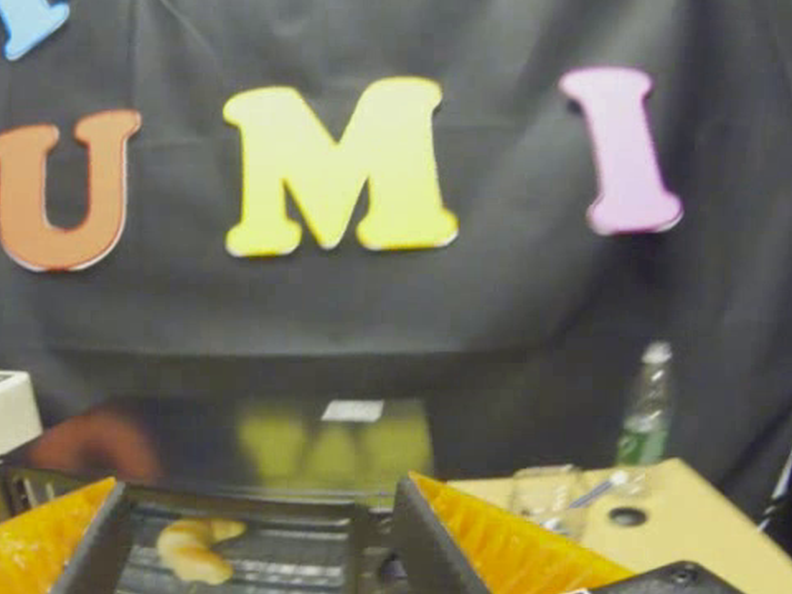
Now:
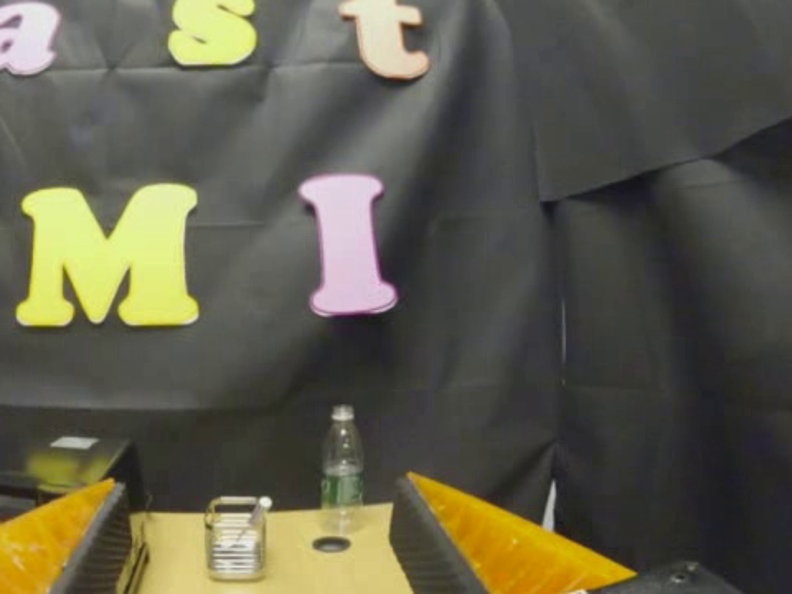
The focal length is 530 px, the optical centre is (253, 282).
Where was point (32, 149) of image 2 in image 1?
[227, 49]
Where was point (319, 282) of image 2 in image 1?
[597, 192]
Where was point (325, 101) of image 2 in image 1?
out of view
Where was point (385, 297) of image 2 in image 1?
[669, 211]
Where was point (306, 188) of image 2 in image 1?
[567, 83]
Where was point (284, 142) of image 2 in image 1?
[529, 34]
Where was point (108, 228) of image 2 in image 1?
[335, 132]
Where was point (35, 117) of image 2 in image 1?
[226, 15]
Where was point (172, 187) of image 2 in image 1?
[409, 81]
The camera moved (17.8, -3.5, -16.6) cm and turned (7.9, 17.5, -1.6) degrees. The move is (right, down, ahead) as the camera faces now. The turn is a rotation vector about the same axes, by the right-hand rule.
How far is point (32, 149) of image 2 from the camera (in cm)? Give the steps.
Same point in image 1: (227, 49)
Lens distortion: too large to triangulate
Depth by eye ≈ 103.6 cm
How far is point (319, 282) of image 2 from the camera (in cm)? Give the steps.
Same point in image 1: (597, 192)
Lens distortion: too large to triangulate
Depth by eye ≈ 102.0 cm
